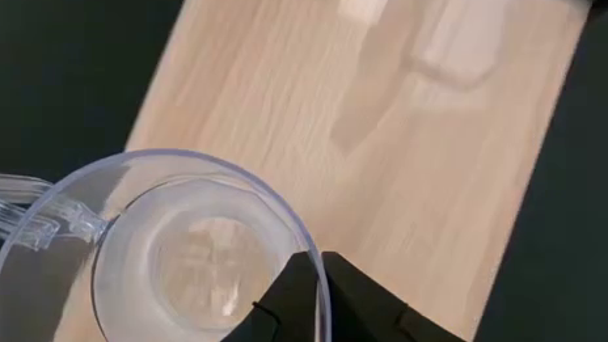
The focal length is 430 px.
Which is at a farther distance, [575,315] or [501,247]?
[575,315]

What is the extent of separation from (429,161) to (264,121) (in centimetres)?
8.3

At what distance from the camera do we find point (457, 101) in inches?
8.67

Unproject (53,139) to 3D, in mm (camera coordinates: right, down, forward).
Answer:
(-147, -19, 242)

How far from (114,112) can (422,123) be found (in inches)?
6.78

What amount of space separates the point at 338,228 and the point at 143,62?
151 millimetres

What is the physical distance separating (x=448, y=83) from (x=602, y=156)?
0.116m

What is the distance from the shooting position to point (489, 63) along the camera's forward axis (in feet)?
0.736

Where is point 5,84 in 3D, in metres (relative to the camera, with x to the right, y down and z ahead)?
(-0.176, -0.051, 0.243)

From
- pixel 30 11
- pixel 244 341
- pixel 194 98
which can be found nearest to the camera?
pixel 244 341

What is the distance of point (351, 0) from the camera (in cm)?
22.0

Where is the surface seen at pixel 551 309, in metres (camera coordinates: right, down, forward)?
(0.142, 0.081, 0.252)

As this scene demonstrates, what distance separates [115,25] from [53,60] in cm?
4.3

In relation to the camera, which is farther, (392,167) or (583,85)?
(583,85)

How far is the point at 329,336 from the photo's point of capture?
8.7 cm

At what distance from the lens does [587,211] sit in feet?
0.848

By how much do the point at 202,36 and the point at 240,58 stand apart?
0.072 ft

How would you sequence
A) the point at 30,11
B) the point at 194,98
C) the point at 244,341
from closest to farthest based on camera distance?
1. the point at 244,341
2. the point at 194,98
3. the point at 30,11

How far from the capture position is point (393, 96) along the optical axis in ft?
0.713

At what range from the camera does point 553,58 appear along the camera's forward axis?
0.748ft

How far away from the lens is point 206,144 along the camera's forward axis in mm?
208

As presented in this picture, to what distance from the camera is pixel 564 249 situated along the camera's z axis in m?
0.255

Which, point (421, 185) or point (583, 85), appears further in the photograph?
point (583, 85)
